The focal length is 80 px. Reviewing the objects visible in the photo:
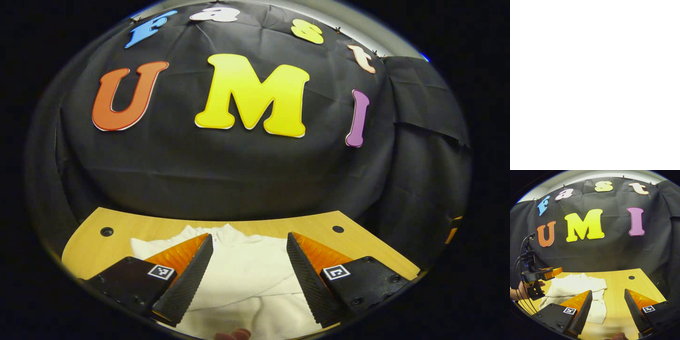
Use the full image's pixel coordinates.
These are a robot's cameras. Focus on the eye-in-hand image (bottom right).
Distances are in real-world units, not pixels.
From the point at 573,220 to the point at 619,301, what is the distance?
0.796 meters

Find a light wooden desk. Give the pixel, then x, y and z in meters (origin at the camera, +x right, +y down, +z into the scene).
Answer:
(621, 281), at (0.204, 0.234, 0.533)

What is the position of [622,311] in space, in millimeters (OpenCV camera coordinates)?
(124, 335, 263)

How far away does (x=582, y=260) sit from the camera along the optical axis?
73.0 cm

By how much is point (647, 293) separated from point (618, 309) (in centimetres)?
22.3

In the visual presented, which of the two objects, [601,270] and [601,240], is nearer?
[601,240]

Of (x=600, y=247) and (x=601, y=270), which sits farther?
(x=601, y=270)

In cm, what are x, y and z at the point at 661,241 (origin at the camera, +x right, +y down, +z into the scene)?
(64.8, -16.1, 52.1)

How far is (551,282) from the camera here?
1.821ft

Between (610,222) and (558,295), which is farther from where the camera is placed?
(610,222)

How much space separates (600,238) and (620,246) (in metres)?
0.199

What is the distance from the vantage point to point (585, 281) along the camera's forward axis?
0.595m

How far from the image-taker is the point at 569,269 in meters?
0.793

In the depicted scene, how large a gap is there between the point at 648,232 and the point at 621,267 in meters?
0.484

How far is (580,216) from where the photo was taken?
1.977 ft

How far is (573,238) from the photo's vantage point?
2.206ft

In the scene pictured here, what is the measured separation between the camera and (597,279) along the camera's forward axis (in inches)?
23.24

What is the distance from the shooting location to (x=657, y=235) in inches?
20.75
